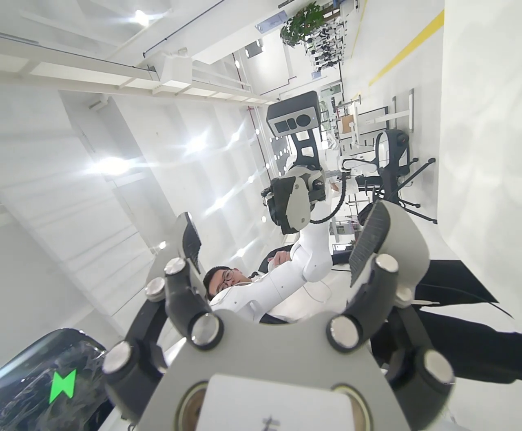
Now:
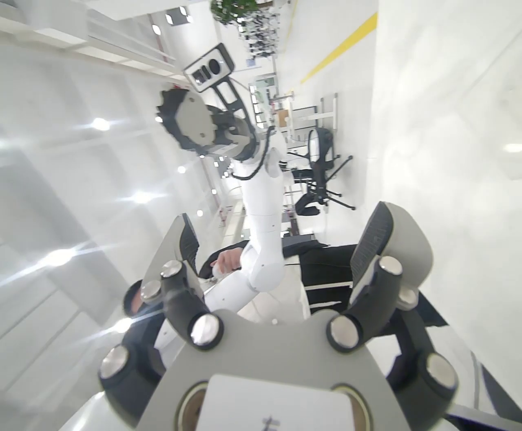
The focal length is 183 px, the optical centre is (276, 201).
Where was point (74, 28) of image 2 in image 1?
[183, 75]
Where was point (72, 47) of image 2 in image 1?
[182, 90]
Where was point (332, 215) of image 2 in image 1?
hidden
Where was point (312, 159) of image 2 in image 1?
[381, 164]
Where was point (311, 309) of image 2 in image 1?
hidden
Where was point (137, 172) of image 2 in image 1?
[217, 181]
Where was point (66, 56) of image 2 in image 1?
[177, 97]
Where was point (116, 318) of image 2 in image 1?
hidden
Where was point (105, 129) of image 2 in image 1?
[198, 149]
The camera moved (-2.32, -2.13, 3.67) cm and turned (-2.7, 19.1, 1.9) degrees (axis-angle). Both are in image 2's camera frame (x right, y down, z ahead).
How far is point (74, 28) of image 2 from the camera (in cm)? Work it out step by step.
In image 1: (183, 75)
Lens distortion: too large to triangulate
Depth by eye ≈ 320.9 cm
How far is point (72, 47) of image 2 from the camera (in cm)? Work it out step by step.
In image 1: (182, 90)
Lens distortion: small
Without the rotation = (182, 90) rotated by (2.7, -19.1, -1.9) degrees = (73, 47)
Shift in x = 73 - 72 = 1 px, too small to triangulate
Depth by eye ≈ 353.1 cm
